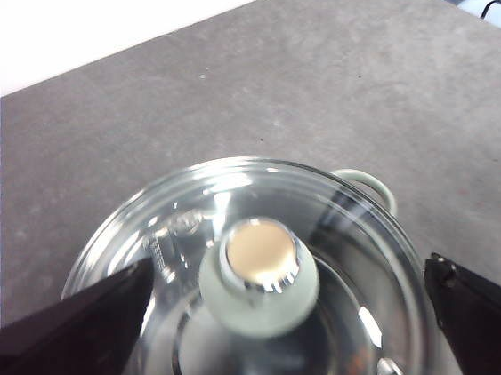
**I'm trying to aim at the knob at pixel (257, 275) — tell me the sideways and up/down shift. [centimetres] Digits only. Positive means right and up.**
[-1.8, -5.1]

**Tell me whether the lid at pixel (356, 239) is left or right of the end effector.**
right

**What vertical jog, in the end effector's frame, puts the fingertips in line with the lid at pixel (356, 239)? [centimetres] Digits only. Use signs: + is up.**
-8.7

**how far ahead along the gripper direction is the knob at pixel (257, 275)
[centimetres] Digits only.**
7.6

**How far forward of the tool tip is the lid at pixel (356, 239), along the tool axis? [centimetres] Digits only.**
18.4

